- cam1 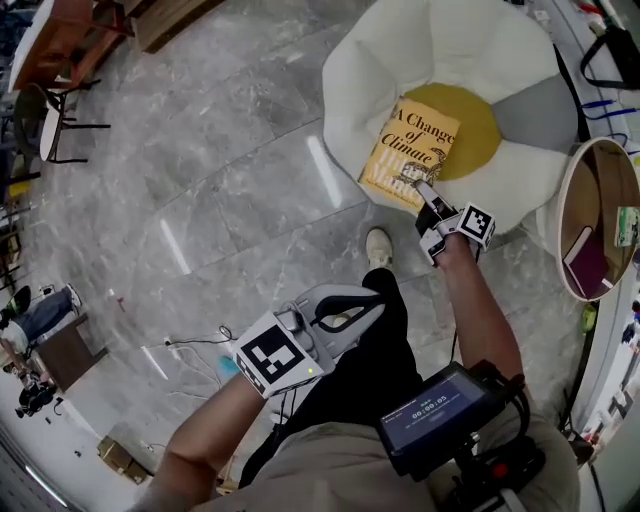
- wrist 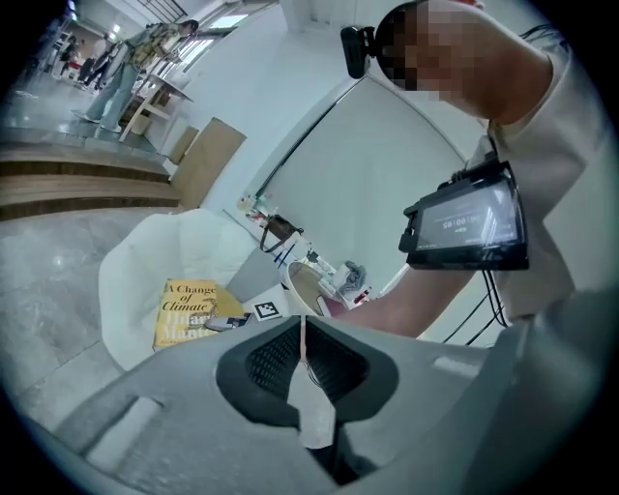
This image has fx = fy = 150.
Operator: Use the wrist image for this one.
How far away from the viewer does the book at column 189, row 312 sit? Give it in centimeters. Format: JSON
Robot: {"estimate_cm": 30.0}
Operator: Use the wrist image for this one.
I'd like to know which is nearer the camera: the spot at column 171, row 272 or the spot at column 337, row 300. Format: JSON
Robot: {"estimate": "spot at column 171, row 272"}
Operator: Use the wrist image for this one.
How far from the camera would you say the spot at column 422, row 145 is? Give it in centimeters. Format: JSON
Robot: {"estimate_cm": 120.6}
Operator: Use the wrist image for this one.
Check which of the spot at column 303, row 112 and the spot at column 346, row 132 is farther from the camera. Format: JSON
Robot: {"estimate": "spot at column 346, row 132"}
